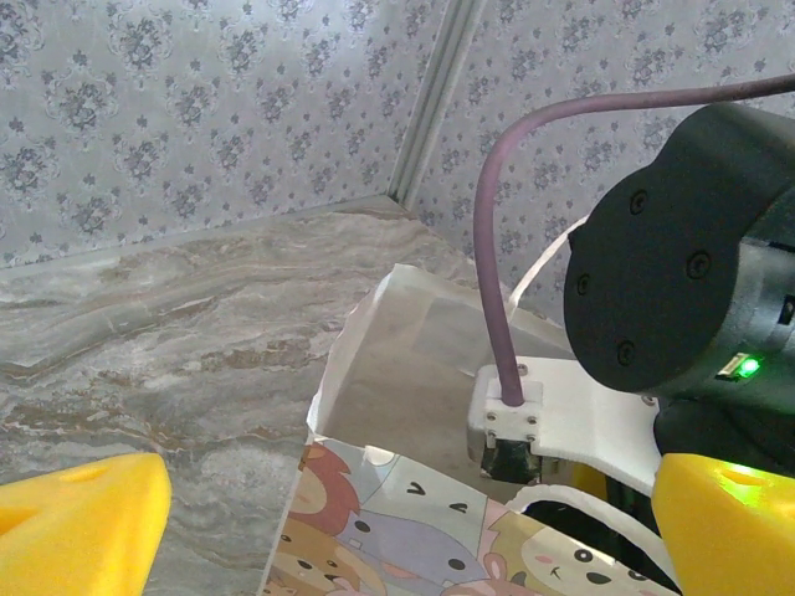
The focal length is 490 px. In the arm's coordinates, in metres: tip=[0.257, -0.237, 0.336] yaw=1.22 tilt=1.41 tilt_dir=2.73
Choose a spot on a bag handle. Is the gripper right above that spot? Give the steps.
Bag handle: pixel (614, 518)
Spot straight below the gripper: below the picture
Error right in the picture ≈ 0.088 m
Error up in the picture ≈ 0.035 m
Picture right, in the arm's axes = (cos(yaw), sin(yaw)) = (cos(1.22), sin(1.22)) = (0.344, 0.939)
Picture up, in the arm's axes = (-sin(yaw), cos(yaw)) = (-0.939, 0.344)
Move = error right × picture right + error up × picture up = 0.088 × (0.344, 0.939) + 0.035 × (-0.939, 0.344) = (-0.003, 0.095) m
Goal = tip + move = (0.257, -0.237) + (-0.003, 0.095) = (0.254, -0.142) m
Distance to move = √((-0.003)² + 0.095²) = 0.095 m
Lined up (within 0.02 m)? 0.095 ≥ 0.02, so no
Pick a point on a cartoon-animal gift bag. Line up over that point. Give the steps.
Cartoon-animal gift bag: pixel (379, 524)
Spot straight below the gripper: below the picture
Error right in the picture ≈ 0.014 m
Error up in the picture ≈ 0.037 m
Picture right, in the arm's axes = (cos(yaw), sin(yaw)) = (cos(1.22), sin(1.22)) = (0.344, 0.939)
Picture up, in the arm's axes = (-sin(yaw), cos(yaw)) = (-0.939, 0.344)
Move = error right × picture right + error up × picture up = 0.014 × (0.344, 0.939) + 0.037 × (-0.939, 0.344) = (-0.030, 0.026) m
Goal = tip + move = (0.257, -0.237) + (-0.030, 0.026) = (0.227, -0.211) m
Distance to move = √((-0.030)² + 0.026²) = 0.040 m
Lined up before the move (within 0.02 m)? 0.040 ≥ 0.02, so no
